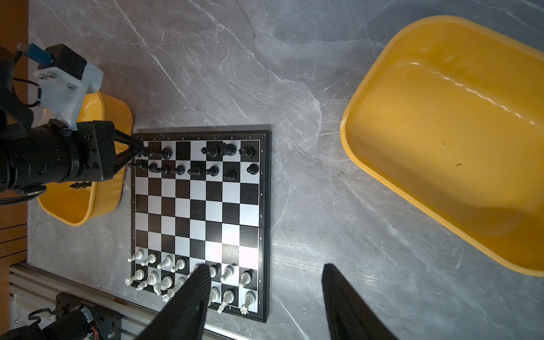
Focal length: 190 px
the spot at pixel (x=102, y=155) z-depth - 224 mm
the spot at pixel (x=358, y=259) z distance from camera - 276 mm
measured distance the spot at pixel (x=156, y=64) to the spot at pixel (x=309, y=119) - 315 mm
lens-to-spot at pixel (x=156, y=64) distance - 374 mm
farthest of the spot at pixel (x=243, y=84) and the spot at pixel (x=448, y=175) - the spot at pixel (x=243, y=84)
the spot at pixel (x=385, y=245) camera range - 266 mm
